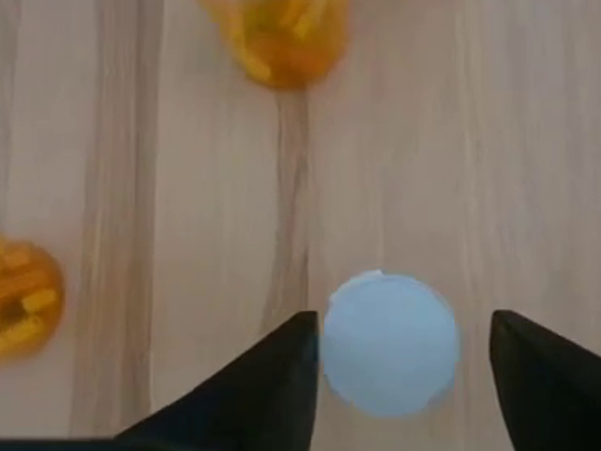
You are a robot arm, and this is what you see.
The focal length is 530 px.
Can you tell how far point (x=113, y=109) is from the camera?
174 mm
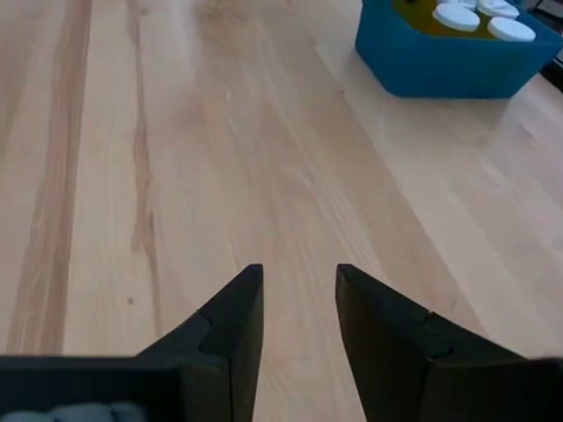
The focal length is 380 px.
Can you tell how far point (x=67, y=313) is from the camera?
187 mm
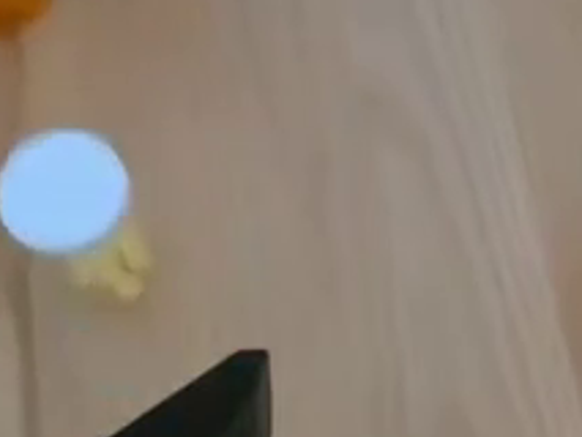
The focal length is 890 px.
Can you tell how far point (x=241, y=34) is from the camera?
263 mm
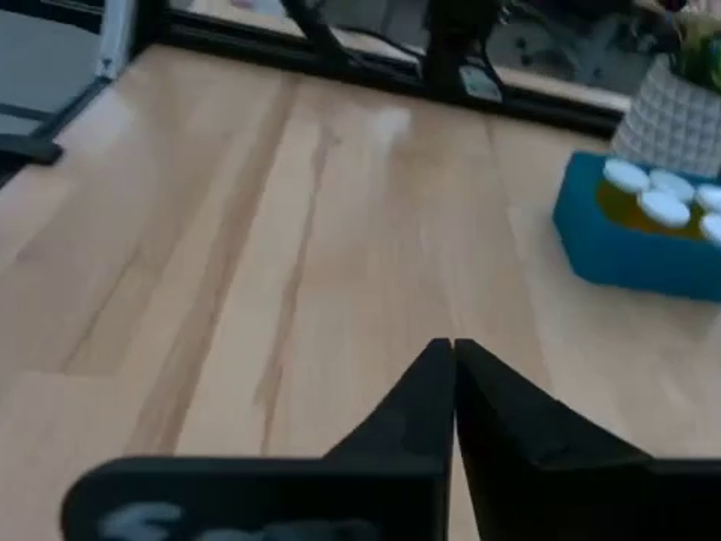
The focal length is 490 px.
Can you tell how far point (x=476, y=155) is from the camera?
555 mm
